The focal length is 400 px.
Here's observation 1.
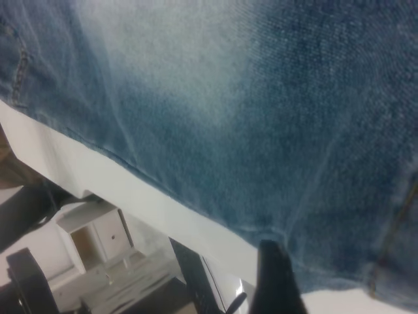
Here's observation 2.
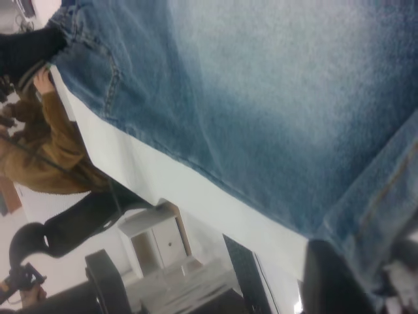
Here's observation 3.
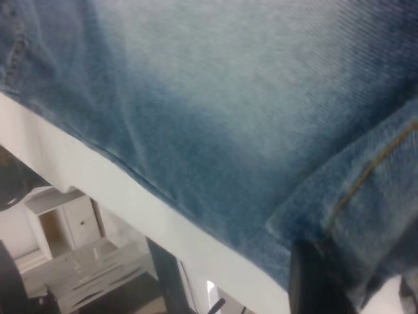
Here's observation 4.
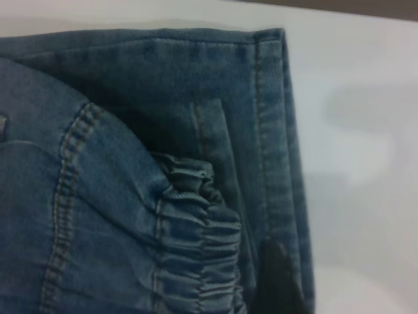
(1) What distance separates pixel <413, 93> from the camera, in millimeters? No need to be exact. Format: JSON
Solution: {"result_mm": 256}
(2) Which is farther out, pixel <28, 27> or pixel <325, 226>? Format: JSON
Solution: {"result": "pixel <28, 27>"}
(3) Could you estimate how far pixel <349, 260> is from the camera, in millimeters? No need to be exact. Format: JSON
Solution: {"result_mm": 264}
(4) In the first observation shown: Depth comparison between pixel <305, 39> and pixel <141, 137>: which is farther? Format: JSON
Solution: {"result": "pixel <141, 137>"}
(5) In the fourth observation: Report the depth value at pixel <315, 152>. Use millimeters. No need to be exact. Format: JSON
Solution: {"result_mm": 268}
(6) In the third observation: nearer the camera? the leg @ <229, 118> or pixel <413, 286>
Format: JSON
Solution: {"result": "pixel <413, 286>"}
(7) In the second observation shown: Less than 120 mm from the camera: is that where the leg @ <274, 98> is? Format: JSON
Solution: {"result": false}
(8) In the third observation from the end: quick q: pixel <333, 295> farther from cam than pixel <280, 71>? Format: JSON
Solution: {"result": false}
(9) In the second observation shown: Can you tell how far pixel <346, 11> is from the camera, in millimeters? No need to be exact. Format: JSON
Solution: {"result_mm": 149}
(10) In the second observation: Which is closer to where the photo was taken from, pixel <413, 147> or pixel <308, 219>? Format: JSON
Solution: {"result": "pixel <413, 147>"}
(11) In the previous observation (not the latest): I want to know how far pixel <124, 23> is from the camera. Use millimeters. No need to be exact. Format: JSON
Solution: {"result_mm": 213}
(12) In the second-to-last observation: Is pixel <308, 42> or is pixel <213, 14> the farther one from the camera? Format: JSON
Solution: {"result": "pixel <213, 14>"}
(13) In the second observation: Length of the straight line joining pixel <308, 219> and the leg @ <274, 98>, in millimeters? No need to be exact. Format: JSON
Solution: {"result_mm": 63}
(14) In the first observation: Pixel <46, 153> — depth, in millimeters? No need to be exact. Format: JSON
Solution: {"result_mm": 570}
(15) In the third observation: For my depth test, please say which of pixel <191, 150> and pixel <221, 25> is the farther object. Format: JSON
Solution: {"result": "pixel <191, 150>"}
